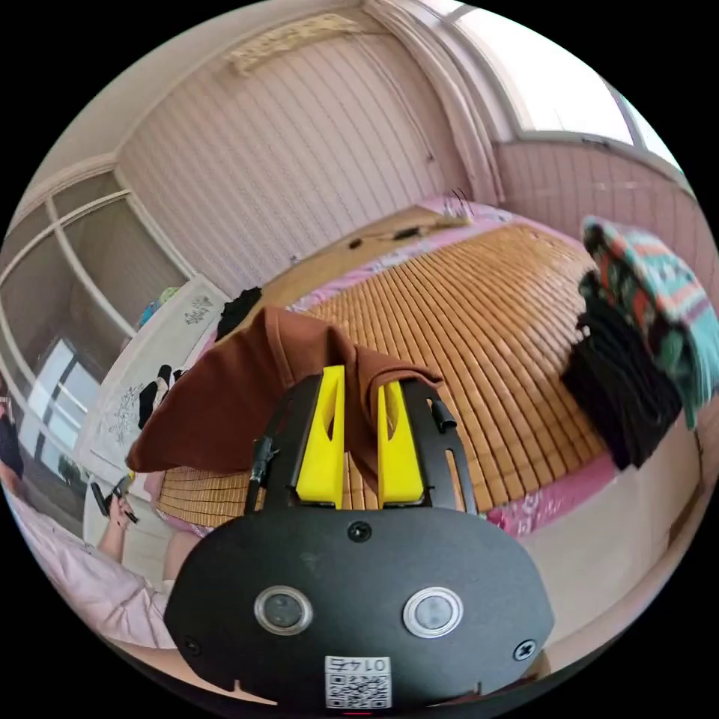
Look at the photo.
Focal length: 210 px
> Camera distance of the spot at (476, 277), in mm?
566 millimeters.
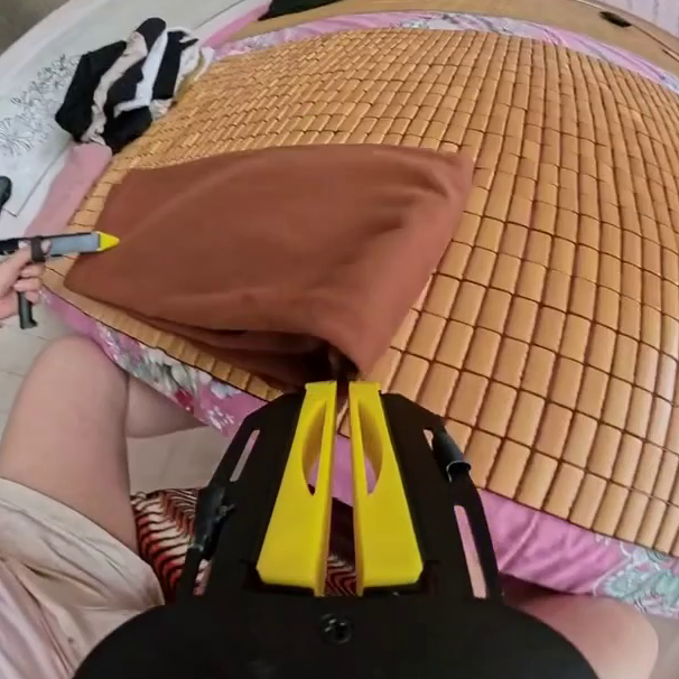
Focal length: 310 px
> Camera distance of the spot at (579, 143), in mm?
284 millimeters.
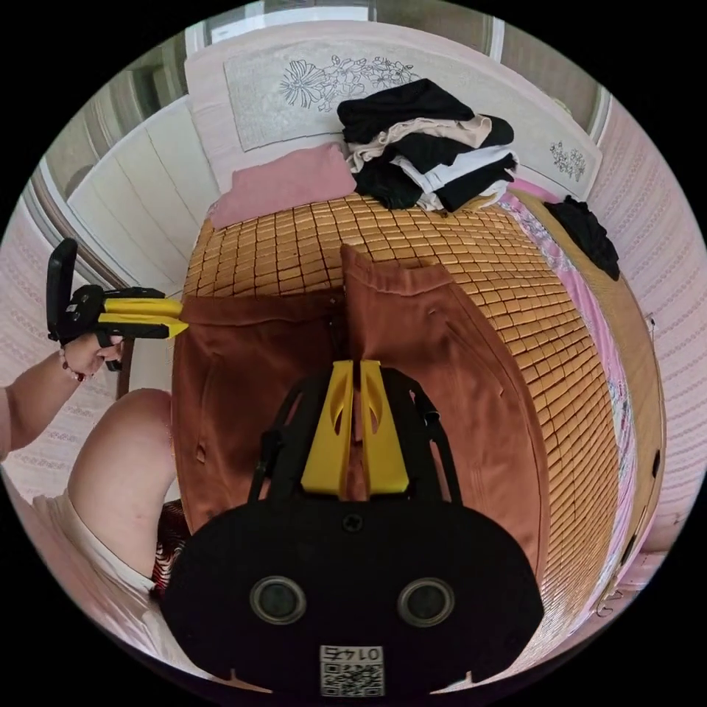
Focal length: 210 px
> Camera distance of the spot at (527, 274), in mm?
359 millimeters.
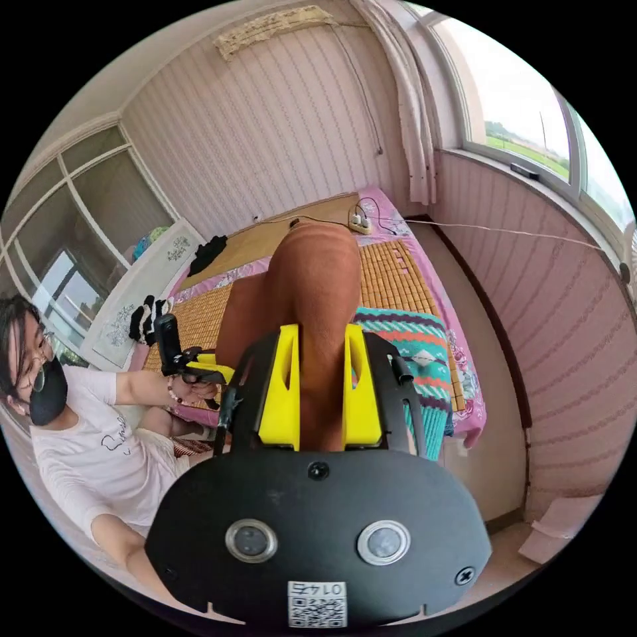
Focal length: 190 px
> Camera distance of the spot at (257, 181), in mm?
1632 millimeters.
